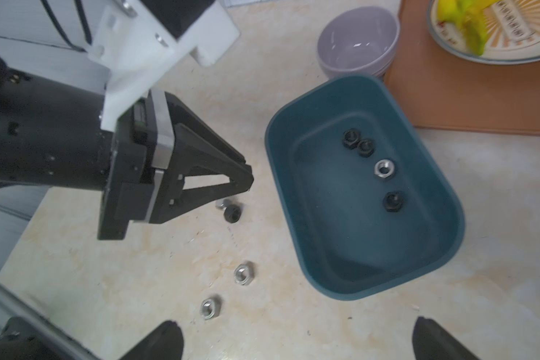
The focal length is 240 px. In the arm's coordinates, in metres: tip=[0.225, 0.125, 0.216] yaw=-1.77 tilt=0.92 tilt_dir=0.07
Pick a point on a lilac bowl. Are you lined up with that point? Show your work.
Lilac bowl: at (359, 40)
Where the gripper would land if lowered vertically: (359, 308)
Gap right in the image ≈ 0.034 m
Gap up in the image ≈ 0.357 m
Image right, in the arm's axes = (cos(yaw), sin(yaw)) = (cos(-1.77), sin(-1.77)) = (-0.198, -0.980)
Image up, in the arm's axes = (-sin(yaw), cos(yaw)) = (0.980, -0.198)
Move = gap right × image right + gap up × image up = 0.034 × (-0.198, -0.980) + 0.357 × (0.980, -0.198) = (0.343, -0.104) m
New position = tip + move = (0.225, 0.125) + (0.343, -0.104) = (0.568, 0.021) m
Distance to move = √(0.343² + (-0.104)²) = 0.358 m
Lined up (within 0.02 m)? 0.358 ≥ 0.02, so no
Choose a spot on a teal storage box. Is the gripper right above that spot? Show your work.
Teal storage box: at (362, 233)
Where the gripper would land if lowered vertically: (359, 308)
Gap right in the image ≈ 0.011 m
Gap up in the image ≈ 0.078 m
Image right, in the arm's axes = (cos(yaw), sin(yaw)) = (cos(-1.77), sin(-1.77)) = (-0.198, -0.980)
Image up, in the arm's axes = (-sin(yaw), cos(yaw)) = (0.980, -0.198)
Move = gap right × image right + gap up × image up = 0.011 × (-0.198, -0.980) + 0.078 × (0.980, -0.198) = (0.074, -0.026) m
New position = tip + move = (0.225, 0.125) + (0.074, -0.026) = (0.299, 0.099) m
Distance to move = √(0.074² + (-0.026)²) = 0.078 m
Lined up (within 0.02 m)? 0.078 ≥ 0.02, so no
